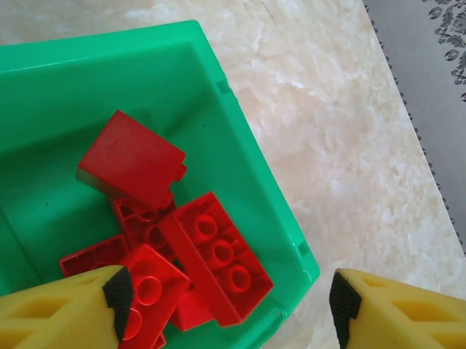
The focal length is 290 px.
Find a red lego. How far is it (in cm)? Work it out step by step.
Location: (231, 283)
Opposite edges: (180, 207), (250, 311)
Size in the image = √((250 - 180)² + (311 - 207)²) = 125 px
True size ≈ 6.2 cm
Distance from the camera = focal length · true size / size in the image = 290 · 6.2 / 125 = 14.4 cm
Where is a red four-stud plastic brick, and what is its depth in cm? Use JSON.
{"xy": [107, 252], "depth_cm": 14.5}
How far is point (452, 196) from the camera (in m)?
0.431
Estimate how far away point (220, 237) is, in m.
0.150
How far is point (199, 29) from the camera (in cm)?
13.6
